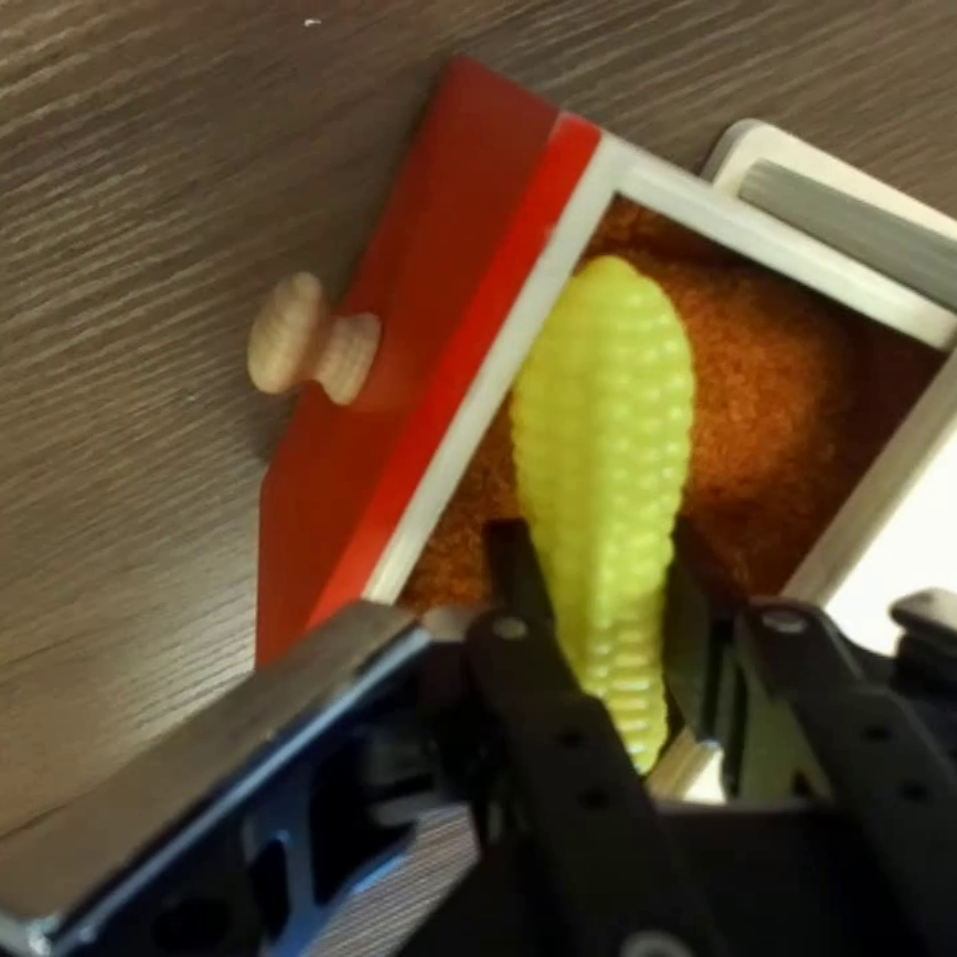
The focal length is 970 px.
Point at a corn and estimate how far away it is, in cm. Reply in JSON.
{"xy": [605, 387], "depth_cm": 14.9}
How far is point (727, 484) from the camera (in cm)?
18.6
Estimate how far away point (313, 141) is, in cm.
21.9
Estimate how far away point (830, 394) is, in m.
0.179
